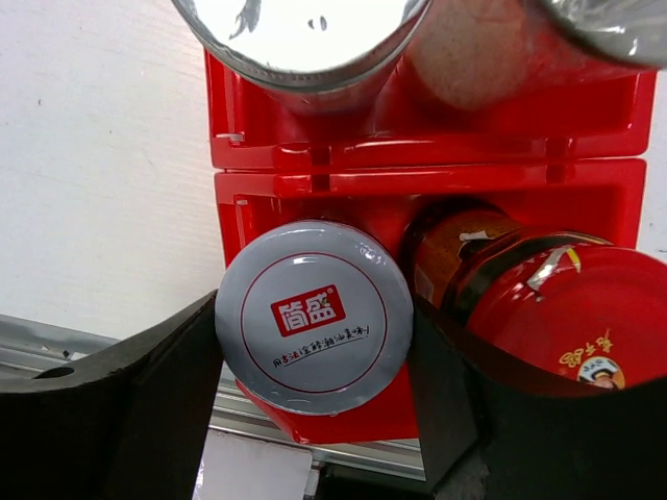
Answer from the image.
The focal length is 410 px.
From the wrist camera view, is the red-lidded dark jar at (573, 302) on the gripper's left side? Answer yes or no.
no
